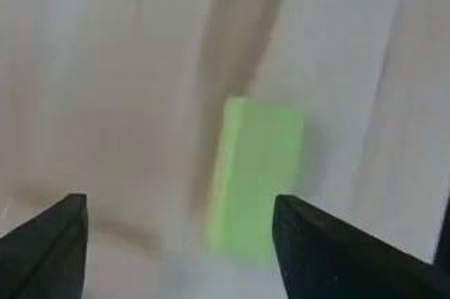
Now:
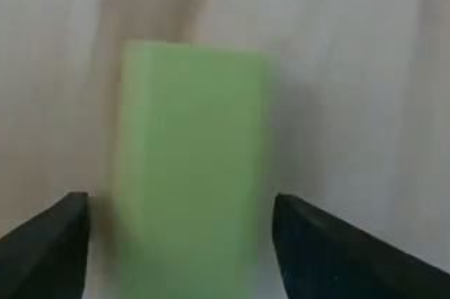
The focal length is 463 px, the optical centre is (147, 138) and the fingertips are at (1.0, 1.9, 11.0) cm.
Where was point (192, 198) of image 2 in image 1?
[258, 188]
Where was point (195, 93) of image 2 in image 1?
[263, 131]
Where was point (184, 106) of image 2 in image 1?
[256, 138]
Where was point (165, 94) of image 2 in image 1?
[247, 131]
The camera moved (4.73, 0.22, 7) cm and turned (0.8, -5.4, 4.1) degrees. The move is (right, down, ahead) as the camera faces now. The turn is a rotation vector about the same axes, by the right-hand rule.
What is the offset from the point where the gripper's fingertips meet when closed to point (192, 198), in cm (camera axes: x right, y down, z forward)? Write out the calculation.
Same point in image 1: (258, 188)
Lens distortion: small
Without the rotation = (258, 188) rotated by (-0.8, 5.4, -4.1) degrees = (309, 186)
Shift in x = 309 − 192 = 117 px
Pixels from centre = 309 − 147 = 162 px
Depth = (focal length × move right − pixels from centre × move ahead) / shift = (463 × 4.73 − 162 × 7) / 117 = (2189.99 − 1134) / 117 = 1055.99 / 117 = 9.0 cm
Right of the camera = (x − centre x) × depth / focal length = (192 − 147) × 9.0 / 463 = 0.9 cm
Down from the camera = (y − centre y) × depth / focal length = (198 − 138) × 9.0 / 463 = 1.2 cm
Offset = (right, down, depth) − fingertips = (0.9, 1.2, 9.0) − (1.0, 1.9, 11.0) = (-0.1, -0.7, -2.0) cm
Between the fingers? maybe
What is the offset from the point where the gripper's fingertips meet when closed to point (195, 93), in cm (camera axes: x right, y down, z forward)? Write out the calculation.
Same point in image 1: (263, 131)
Lens distortion: small
Without the rotation = (263, 131) rotated by (-0.8, 5.4, -4.1) degrees = (310, 127)
Shift in x = 310 − 195 = 115 px
Pixels from centre = 310 − 147 = 163 px
Depth = (focal length × move right − pixels from centre × move ahead) / shift = (463 × 4.73 − 163 × 7) / 115 = (2189.99 − 1141) / 115 = 1048.99 / 115 = 9.1 cm
Right of the camera = (x − centre x) × depth / focal length = (195 − 147) × 9.1 / 463 = 0.9 cm
Down from the camera = (y − centre y) × depth / focal length = (93 − 138) × 9.1 / 463 = -0.9 cm
Offset = (right, down, depth) − fingertips = (0.9, -0.9, 9.1) − (1.0, 1.9, 11.0) = (-0.1, -2.8, -1.9) cm
Between the fingers? no
